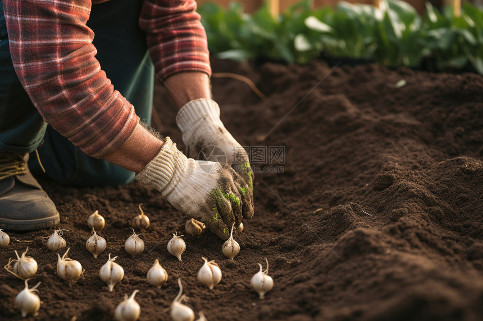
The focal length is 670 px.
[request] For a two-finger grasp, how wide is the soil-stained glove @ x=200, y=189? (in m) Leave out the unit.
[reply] 0.095
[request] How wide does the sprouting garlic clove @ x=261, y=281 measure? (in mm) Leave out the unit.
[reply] 34
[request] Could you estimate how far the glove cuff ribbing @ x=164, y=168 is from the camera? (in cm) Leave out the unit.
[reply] 107.5
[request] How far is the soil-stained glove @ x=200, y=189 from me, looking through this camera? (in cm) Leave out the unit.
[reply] 109.5
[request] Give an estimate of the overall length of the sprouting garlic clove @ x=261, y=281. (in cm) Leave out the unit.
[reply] 5.9
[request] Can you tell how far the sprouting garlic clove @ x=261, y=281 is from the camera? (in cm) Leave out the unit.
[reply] 98.0
